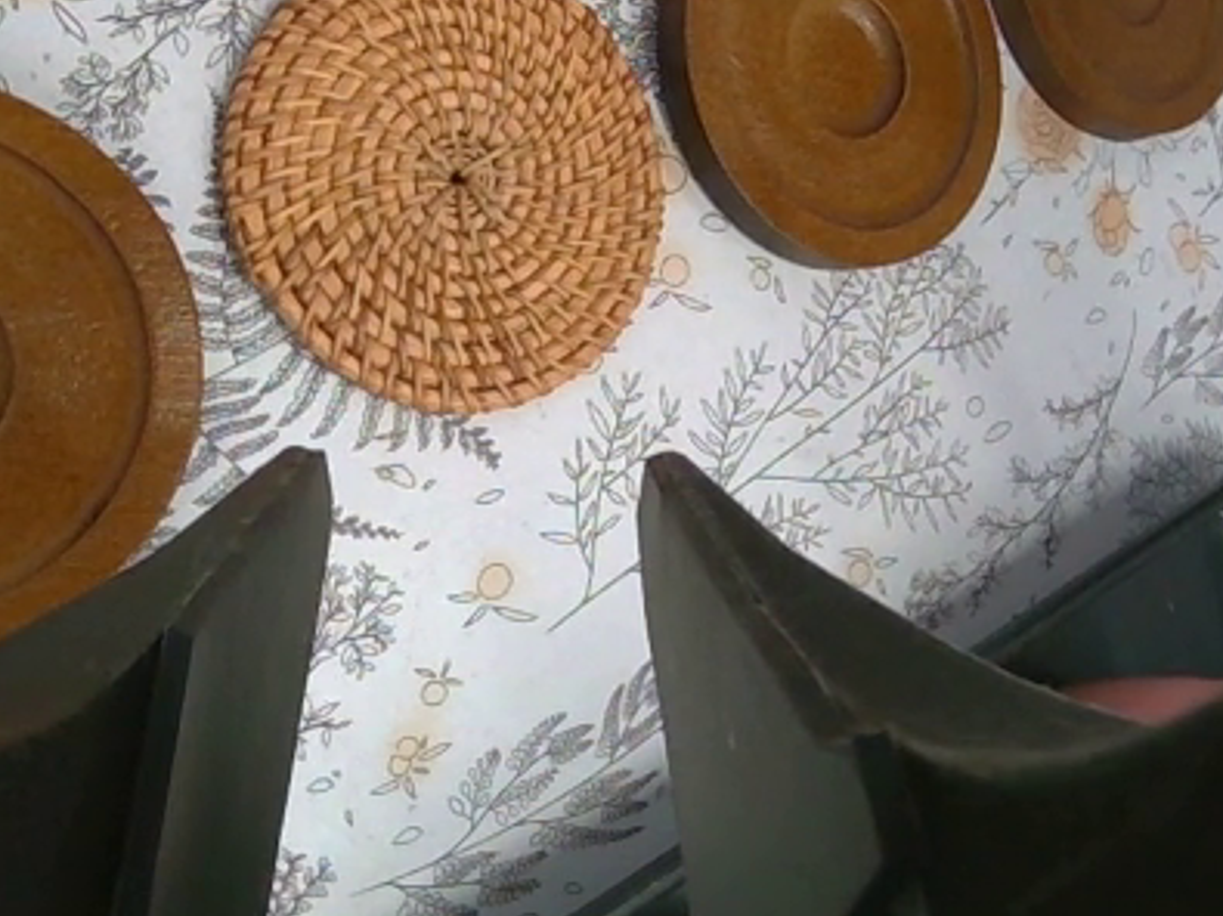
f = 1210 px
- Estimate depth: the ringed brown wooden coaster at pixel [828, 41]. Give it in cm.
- about 31.9 cm
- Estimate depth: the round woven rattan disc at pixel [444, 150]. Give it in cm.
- about 26.8 cm
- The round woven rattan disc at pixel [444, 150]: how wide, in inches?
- about 4.1 in
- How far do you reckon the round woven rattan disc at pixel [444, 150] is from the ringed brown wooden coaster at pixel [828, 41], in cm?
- about 11.7 cm
